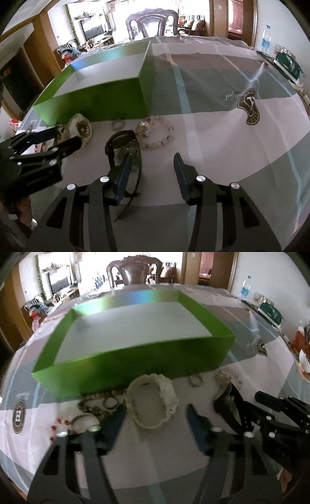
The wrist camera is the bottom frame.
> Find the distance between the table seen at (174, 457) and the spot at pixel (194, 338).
135 millimeters
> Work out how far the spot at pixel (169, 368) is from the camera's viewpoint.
149 millimeters
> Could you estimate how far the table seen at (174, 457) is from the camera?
112 millimeters
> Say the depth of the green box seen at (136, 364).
127 millimeters
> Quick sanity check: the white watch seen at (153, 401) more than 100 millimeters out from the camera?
yes
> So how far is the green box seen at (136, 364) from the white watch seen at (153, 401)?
57 millimeters
